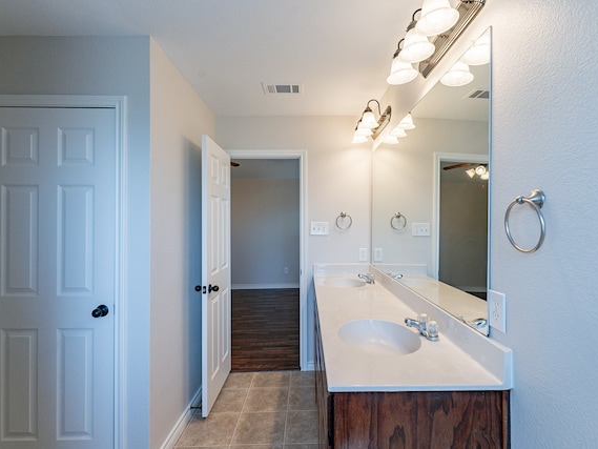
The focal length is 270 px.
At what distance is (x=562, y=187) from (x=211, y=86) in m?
2.17

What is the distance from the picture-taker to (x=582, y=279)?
2.10ft

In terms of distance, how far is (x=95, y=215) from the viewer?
4.95 feet

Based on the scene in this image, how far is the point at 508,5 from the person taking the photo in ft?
2.90

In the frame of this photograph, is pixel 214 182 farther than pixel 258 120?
No

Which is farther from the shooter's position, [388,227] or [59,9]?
[388,227]

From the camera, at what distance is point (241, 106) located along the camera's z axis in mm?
2454

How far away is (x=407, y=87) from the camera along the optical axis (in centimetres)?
175

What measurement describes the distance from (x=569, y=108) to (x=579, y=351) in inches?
23.2

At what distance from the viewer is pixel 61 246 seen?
1505mm

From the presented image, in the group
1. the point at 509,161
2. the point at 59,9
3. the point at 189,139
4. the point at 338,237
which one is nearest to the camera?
the point at 509,161

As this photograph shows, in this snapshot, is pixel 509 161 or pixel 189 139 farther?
pixel 189 139

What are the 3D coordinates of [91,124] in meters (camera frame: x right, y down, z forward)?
(-1.14, -0.55, 1.52)

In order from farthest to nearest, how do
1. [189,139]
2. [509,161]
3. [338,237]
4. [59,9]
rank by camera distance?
[338,237] > [189,139] > [59,9] > [509,161]

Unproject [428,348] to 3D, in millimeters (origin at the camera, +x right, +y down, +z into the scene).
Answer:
(531, 508, 1120)

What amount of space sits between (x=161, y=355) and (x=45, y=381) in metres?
0.57

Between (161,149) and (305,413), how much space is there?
2.06 metres

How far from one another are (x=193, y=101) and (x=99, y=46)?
69cm

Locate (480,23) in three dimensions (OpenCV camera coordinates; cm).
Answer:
(68, -75, 102)

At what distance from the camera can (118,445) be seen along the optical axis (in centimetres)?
149

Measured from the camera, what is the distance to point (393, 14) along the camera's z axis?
1.36 m

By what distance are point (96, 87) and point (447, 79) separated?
5.96 feet

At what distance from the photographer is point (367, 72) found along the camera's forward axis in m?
1.88
